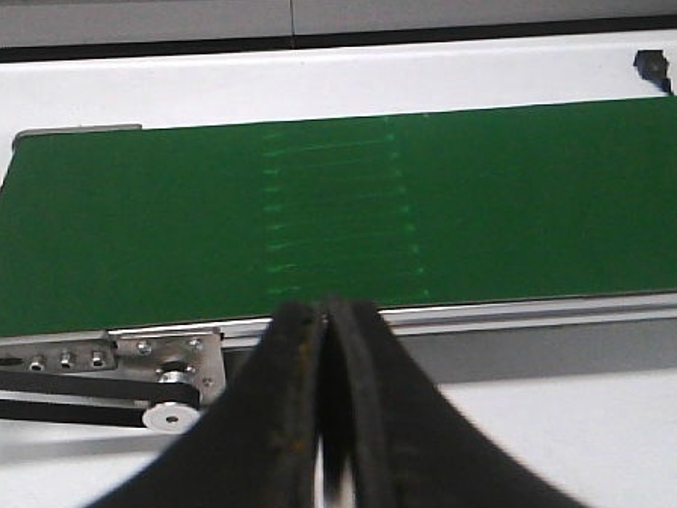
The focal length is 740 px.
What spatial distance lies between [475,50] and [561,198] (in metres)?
0.257

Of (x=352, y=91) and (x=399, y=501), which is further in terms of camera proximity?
(x=352, y=91)

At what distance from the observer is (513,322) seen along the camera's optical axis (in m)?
0.380

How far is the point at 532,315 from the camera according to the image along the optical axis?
1.233ft

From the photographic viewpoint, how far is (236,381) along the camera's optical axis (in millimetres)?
92

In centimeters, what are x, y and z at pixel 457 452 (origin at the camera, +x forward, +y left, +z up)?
(7.7, -1.2, -2.0)

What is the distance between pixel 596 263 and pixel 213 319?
195 mm

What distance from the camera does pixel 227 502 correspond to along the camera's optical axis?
67 millimetres

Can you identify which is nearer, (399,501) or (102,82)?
(399,501)

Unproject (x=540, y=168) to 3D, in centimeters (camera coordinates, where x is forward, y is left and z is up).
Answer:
(43.2, -11.8, 5.0)

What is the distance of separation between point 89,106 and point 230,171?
21.0 cm

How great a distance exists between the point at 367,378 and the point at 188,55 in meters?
0.582

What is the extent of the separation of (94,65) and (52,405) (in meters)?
0.346

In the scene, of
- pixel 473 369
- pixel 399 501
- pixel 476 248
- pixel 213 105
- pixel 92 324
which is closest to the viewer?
pixel 399 501

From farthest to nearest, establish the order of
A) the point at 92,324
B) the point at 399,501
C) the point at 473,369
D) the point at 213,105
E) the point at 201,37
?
the point at 201,37 > the point at 213,105 > the point at 473,369 > the point at 92,324 > the point at 399,501

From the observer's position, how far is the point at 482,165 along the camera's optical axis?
435 millimetres

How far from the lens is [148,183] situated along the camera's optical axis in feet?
1.400

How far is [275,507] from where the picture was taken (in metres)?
0.066

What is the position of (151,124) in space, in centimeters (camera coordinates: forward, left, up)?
(56.6, 14.5, 10.0)

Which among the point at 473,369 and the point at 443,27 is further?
the point at 443,27

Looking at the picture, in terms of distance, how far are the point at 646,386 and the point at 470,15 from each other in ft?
1.142

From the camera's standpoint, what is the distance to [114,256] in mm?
391

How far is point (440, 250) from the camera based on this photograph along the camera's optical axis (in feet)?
1.288
